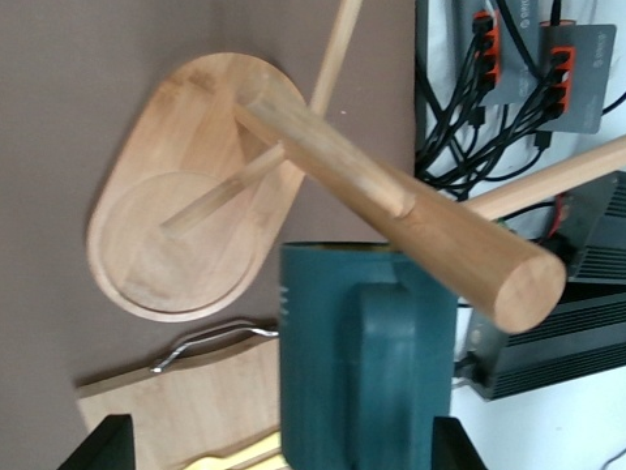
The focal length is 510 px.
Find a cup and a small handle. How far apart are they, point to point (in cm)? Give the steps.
Cup: pixel (367, 324), depth ≈ 17.0 cm
Small handle: pixel (384, 370), depth ≈ 17.2 cm
Gap in the image plane ≈ 1.7 cm
Depth gap = 17.2 − 17.0 = 0.2 cm
Straight-line distance = √(gap in the image plane² + depth gap²) = √(1.7² + 0.2²) = 1.7 cm
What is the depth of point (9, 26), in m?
0.302
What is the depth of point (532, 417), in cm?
73.4
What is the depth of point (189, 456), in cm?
47.9
